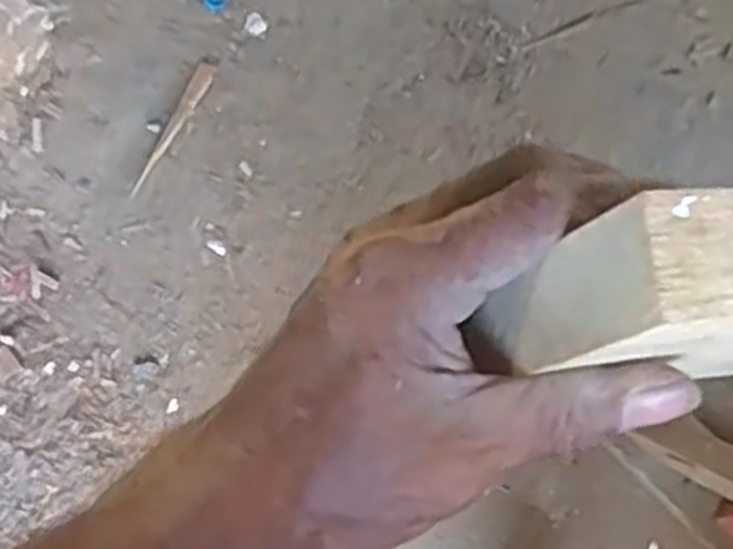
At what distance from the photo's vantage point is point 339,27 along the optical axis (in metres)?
1.531

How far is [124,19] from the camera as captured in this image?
149.9 cm

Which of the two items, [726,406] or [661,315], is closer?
[661,315]

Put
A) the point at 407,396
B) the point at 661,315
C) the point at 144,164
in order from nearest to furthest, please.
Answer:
the point at 661,315
the point at 407,396
the point at 144,164

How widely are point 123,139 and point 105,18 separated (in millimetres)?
183

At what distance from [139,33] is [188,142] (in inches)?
6.94

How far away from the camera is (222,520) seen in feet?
0.892

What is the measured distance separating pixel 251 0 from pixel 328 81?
17.5cm

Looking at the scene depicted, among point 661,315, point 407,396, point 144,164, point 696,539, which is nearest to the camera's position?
point 661,315

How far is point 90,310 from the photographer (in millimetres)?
1394

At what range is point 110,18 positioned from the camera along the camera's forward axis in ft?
4.920

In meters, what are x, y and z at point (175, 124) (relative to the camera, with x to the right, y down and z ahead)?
(-0.278, -0.215, 1.480)

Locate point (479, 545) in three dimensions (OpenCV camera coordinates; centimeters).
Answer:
(15.1, 36.4, 133.4)

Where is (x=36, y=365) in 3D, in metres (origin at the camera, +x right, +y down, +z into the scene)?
(-0.450, 0.124, 1.353)

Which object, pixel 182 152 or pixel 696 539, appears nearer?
pixel 696 539

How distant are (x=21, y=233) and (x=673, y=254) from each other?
1313mm

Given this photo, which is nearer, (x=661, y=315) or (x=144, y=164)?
(x=661, y=315)

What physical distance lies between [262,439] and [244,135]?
1263 mm

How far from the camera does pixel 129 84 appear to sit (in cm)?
148.3

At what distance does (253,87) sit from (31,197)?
0.355 m

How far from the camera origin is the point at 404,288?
25.2 cm

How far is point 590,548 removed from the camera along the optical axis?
4.380 feet

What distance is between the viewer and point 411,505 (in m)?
0.260
